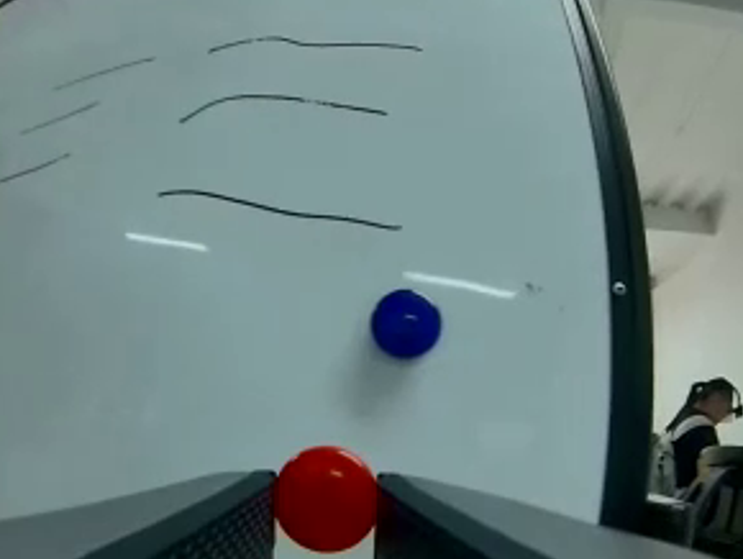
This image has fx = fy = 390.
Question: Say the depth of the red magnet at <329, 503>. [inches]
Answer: about 3.8 inches

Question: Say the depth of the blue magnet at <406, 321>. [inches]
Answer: about 6.0 inches

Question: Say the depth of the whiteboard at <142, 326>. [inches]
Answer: about 7.2 inches

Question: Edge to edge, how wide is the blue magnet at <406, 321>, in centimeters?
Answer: about 2.8 centimeters

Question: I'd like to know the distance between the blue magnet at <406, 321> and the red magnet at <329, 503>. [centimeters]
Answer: about 7.9 centimeters

